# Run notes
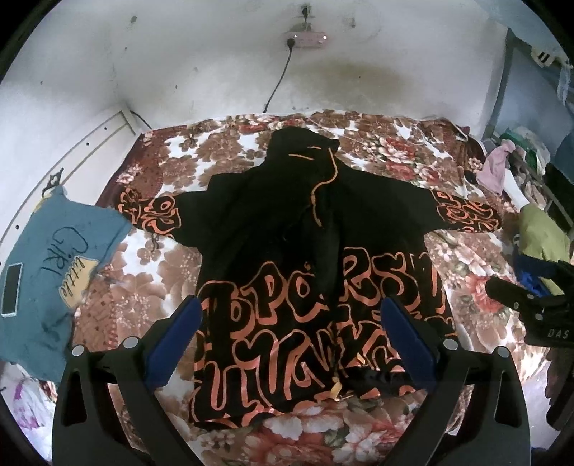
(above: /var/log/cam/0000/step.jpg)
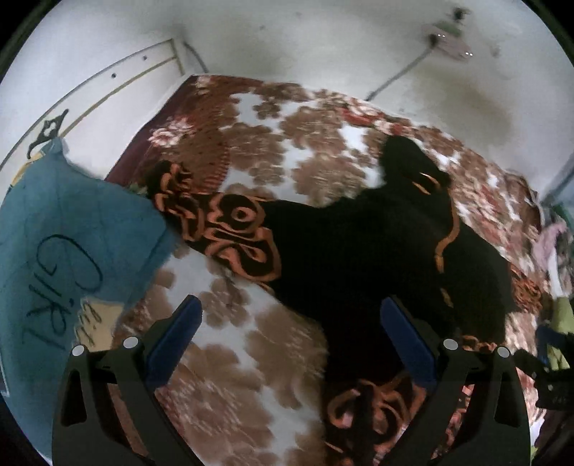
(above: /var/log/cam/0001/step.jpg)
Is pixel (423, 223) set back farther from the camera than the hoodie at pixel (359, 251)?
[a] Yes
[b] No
[a]
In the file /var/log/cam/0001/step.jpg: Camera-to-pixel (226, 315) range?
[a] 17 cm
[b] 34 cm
[b]
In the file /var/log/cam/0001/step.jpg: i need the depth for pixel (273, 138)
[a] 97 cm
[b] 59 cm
[b]
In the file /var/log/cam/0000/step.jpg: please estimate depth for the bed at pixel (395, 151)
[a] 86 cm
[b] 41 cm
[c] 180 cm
[a]
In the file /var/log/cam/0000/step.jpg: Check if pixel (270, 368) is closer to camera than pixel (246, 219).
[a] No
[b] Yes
[b]
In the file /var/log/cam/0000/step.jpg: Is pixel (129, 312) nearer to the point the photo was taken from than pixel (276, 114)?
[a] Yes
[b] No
[a]
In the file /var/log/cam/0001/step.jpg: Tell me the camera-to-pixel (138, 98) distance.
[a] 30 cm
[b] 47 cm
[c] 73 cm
[b]
